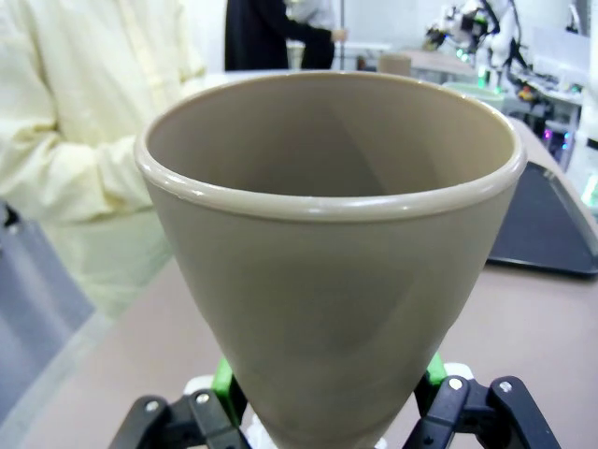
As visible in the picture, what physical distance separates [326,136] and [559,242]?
431 mm

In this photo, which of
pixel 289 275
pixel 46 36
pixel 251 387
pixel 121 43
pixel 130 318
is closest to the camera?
pixel 289 275

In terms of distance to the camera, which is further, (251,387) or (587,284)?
(587,284)

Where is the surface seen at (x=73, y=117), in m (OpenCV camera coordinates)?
(-0.345, -0.172, 0.419)

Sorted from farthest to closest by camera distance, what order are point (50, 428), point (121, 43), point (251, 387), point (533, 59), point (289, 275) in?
1. point (533, 59)
2. point (121, 43)
3. point (50, 428)
4. point (251, 387)
5. point (289, 275)

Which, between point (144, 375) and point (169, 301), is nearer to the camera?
point (144, 375)

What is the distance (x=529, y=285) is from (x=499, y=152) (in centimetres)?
33.2

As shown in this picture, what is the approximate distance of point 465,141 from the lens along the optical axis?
0.266 feet

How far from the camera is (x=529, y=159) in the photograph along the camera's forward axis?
0.60 meters

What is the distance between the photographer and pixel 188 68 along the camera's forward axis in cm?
65.3

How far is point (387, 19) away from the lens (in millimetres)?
3682

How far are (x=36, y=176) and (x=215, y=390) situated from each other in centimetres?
47.4

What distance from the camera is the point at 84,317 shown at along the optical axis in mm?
1392

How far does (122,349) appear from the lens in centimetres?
27.6

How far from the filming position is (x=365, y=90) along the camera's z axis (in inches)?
3.79

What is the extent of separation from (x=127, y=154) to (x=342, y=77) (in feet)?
1.50

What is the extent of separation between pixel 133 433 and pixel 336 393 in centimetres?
5.7

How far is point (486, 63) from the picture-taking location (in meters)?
1.97

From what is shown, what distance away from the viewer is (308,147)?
107mm

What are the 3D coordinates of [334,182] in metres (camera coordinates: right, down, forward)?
(0.012, -0.016, 0.113)

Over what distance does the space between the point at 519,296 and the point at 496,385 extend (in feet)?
0.93

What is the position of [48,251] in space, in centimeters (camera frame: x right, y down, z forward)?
(-168.7, 14.0, 184.4)

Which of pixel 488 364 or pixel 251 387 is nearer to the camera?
pixel 251 387
